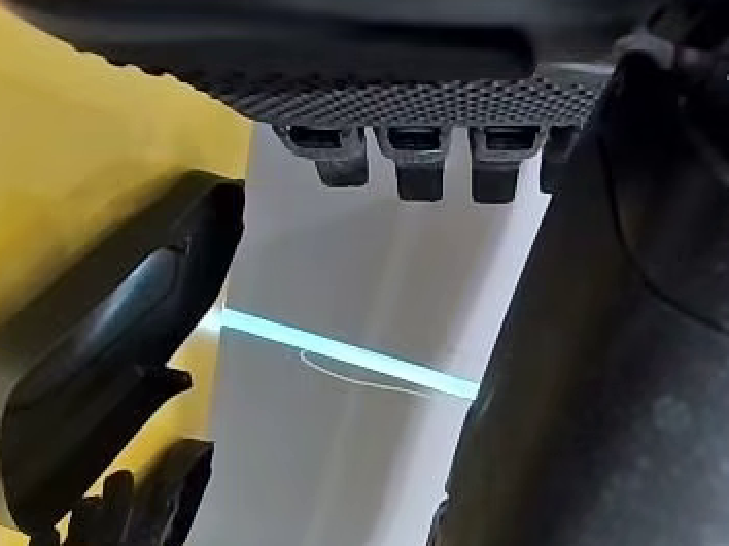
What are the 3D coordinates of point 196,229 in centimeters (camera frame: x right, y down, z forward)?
(-11.3, -3.1, 45.8)

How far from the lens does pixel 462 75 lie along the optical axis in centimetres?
6.7

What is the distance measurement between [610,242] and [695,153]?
0.48 inches

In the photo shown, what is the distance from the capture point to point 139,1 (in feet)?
0.212

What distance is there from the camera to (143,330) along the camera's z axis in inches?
17.66

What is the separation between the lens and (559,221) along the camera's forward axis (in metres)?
0.068

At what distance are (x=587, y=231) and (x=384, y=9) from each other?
0.030m

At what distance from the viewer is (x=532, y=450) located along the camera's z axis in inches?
2.96

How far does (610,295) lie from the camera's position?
61 millimetres

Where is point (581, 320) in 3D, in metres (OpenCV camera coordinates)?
(0.023, 0.005, 0.065)

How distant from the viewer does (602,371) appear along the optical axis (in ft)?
0.212

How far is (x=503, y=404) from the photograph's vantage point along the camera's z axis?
3.13 inches

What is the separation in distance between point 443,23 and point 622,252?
0.029m

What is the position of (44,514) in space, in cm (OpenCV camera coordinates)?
(-17.1, 13.1, 38.9)

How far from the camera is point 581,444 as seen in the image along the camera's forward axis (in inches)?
2.75

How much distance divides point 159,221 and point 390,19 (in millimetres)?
390
